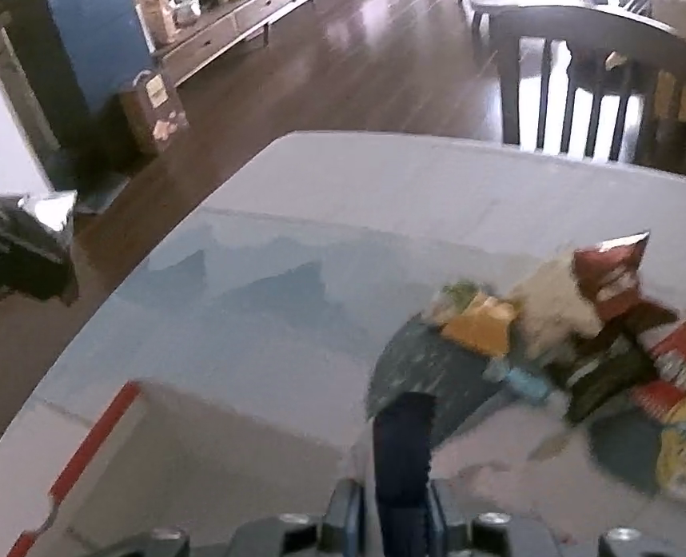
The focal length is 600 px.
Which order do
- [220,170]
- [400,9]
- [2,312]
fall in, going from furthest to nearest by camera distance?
[400,9] → [220,170] → [2,312]

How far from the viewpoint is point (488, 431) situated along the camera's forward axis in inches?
15.84

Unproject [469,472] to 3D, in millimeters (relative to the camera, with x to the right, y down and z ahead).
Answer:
(86, 132, 382)

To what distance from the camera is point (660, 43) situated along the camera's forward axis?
2.761 ft

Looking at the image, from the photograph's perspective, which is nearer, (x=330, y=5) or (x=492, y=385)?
(x=492, y=385)

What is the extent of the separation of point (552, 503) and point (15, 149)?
82.36 inches

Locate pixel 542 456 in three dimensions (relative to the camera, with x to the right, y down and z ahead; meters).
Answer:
(0.137, 0.121, 0.378)

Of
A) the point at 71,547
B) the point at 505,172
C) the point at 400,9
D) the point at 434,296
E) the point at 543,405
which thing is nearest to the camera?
the point at 71,547

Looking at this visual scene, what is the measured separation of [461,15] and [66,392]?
329.9 centimetres

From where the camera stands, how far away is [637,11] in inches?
70.33

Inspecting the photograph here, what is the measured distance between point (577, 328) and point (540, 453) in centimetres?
9.9

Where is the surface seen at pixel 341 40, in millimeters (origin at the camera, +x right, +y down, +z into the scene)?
(-33, -1338, 3140)

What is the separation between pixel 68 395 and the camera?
507 mm

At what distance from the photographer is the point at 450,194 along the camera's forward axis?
0.61 metres

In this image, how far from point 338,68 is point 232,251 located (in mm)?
2459

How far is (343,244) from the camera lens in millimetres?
582

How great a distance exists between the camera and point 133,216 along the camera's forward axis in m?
2.15

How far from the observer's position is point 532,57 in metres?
2.72

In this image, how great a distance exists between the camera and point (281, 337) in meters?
0.51

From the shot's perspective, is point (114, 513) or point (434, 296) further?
point (434, 296)

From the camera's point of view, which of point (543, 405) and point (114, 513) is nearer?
point (114, 513)

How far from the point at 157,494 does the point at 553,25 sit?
3.239 ft

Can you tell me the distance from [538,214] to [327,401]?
0.28 m
